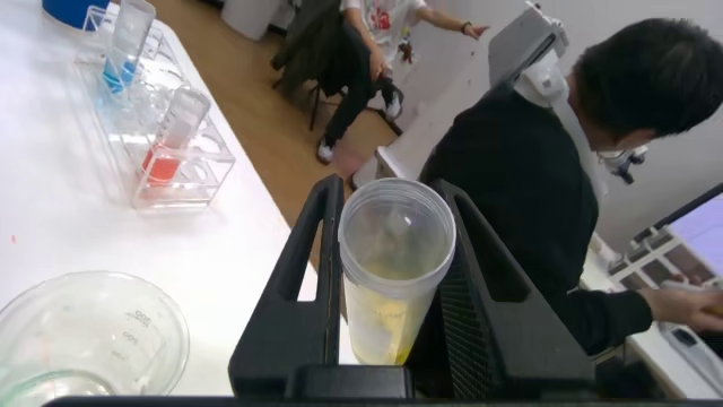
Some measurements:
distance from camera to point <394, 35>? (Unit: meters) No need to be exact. 2.35 meters
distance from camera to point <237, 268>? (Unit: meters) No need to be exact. 0.38 meters
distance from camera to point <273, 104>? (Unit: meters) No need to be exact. 2.33 meters
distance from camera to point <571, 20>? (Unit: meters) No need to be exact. 2.63 meters
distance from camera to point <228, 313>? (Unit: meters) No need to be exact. 0.34 meters
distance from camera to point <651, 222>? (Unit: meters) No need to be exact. 2.35 meters
